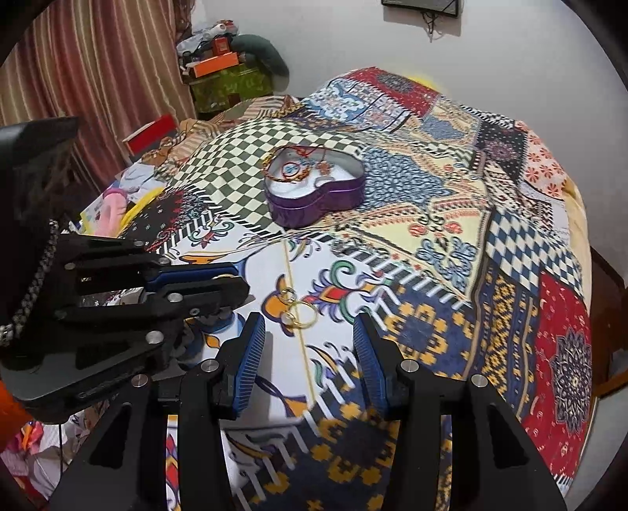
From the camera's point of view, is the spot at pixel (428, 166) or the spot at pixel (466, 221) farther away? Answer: spot at pixel (428, 166)
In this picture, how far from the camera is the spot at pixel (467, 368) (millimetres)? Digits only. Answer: 109
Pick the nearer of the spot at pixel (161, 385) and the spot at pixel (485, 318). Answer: spot at pixel (161, 385)
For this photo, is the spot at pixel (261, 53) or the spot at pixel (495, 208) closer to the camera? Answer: spot at pixel (495, 208)
